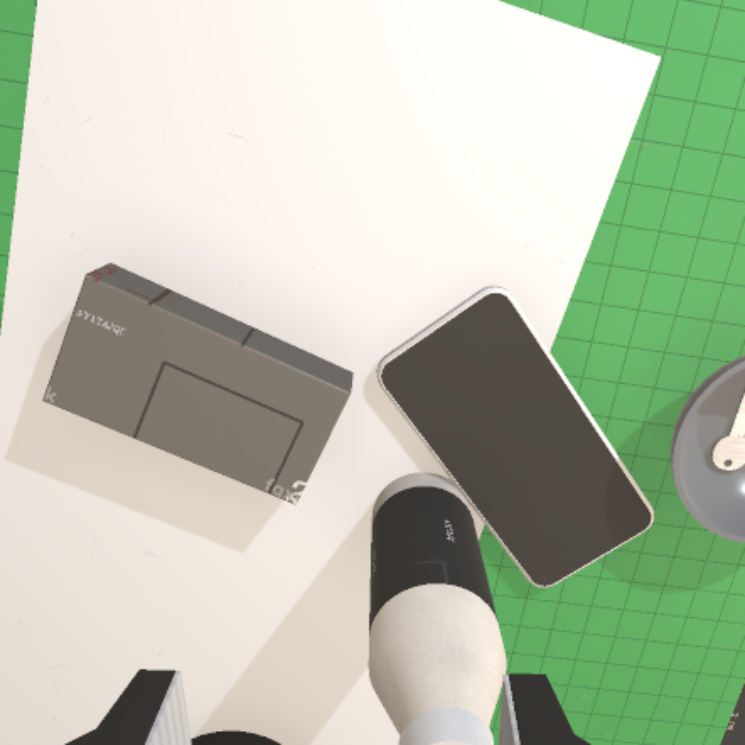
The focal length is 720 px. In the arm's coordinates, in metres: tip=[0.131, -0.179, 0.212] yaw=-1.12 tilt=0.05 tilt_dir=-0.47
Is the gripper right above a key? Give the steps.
Key: at (734, 439)
Going straight down, the gripper lands at: (368, 335)
Error right in the image: about 0.174 m
Error up in the image: about -0.051 m
Image right, in the arm's axes = (cos(yaw), sin(yaw)) = (cos(-1.12), sin(-1.12)) = (0.436, -0.900)
Image up, in the arm's axes = (-sin(yaw), cos(yaw)) = (0.900, 0.436)
Move = error right * image right + error up * image up = 0.174 * (0.436, -0.900) + (-0.051) * (0.900, 0.436) = (0.030, -0.179) m
Goal = tip + move = (0.131, -0.179) + (0.030, -0.179) = (0.161, -0.358) m
Length of the move = sqrt(0.030^2 + (-0.179)^2) = 0.181 m
Lined up (within 0.02 m)? 0.181 >= 0.02, so no
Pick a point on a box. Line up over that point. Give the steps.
Box: at (196, 383)
Going straight down, the gripper lands at: (368, 335)
Error right in the image: about -0.073 m
Error up in the image: about -0.013 m
Image right, in the arm's axes = (cos(yaw), sin(yaw)) = (cos(-1.12), sin(-1.12)) = (0.436, -0.900)
Image up, in the arm's axes = (-sin(yaw), cos(yaw)) = (0.900, 0.436)
Move = error right * image right + error up * image up = -0.073 * (0.436, -0.900) + (-0.013) * (0.900, 0.436) = (-0.044, 0.060) m
Goal = tip + move = (0.131, -0.179) + (-0.044, 0.060) = (0.087, -0.119) m
Length of the move = sqrt((-0.044)^2 + 0.060^2) = 0.074 m
Lined up before the move (within 0.02 m)? 0.074 >= 0.02, so no
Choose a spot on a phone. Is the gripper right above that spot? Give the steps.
Phone: at (514, 437)
Going straight down, the gripper lands at: (368, 335)
Error right in the image: about 0.069 m
Error up in the image: about -0.049 m
Image right, in the arm's axes = (cos(yaw), sin(yaw)) = (cos(-1.12), sin(-1.12)) = (0.436, -0.900)
Image up, in the arm's axes = (-sin(yaw), cos(yaw)) = (0.900, 0.436)
Move = error right * image right + error up * image up = 0.069 * (0.436, -0.900) + (-0.049) * (0.900, 0.436) = (-0.014, -0.083) m
Goal = tip + move = (0.131, -0.179) + (-0.014, -0.083) = (0.117, -0.262) m
Length of the move = sqrt((-0.014)^2 + (-0.083)^2) = 0.084 m
Lined up (within 0.02 m)? 0.084 >= 0.02, so no
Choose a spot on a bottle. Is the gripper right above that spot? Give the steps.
Bottle: at (435, 643)
Going straight down, the gripper lands at: (368, 335)
Error right in the image: about 0.023 m
Error up in the image: about -0.074 m
Image right, in the arm's axes = (cos(yaw), sin(yaw)) = (cos(-1.12), sin(-1.12)) = (0.436, -0.900)
Image up, in the arm's axes = (-sin(yaw), cos(yaw)) = (0.900, 0.436)
Move = error right * image right + error up * image up = 0.023 * (0.436, -0.900) + (-0.074) * (0.900, 0.436) = (-0.057, -0.053) m
Goal = tip + move = (0.131, -0.179) + (-0.057, -0.053) = (0.074, -0.232) m
Length of the move = sqrt((-0.057)^2 + (-0.053)^2) = 0.078 m
Lined up (within 0.02 m)? 0.078 >= 0.02, so no
